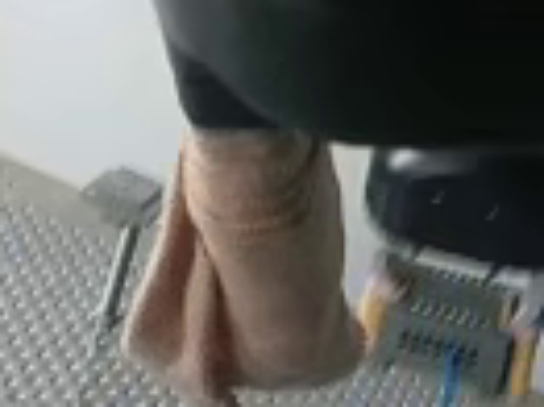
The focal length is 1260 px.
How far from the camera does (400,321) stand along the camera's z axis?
417mm

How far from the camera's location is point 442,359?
1.361 feet

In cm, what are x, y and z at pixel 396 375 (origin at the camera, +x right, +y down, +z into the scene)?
(9.2, 12.8, 92.9)

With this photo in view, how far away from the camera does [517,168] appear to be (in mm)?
368

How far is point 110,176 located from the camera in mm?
815

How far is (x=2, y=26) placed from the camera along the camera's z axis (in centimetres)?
151.9

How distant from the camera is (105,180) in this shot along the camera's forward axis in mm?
811

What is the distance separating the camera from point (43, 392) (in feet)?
2.590

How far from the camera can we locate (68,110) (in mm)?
1531

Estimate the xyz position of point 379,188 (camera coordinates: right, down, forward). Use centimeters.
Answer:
(3.4, -0.5, 39.7)

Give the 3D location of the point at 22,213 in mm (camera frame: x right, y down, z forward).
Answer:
(-184, 9, 979)

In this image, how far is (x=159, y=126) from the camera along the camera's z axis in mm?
1498
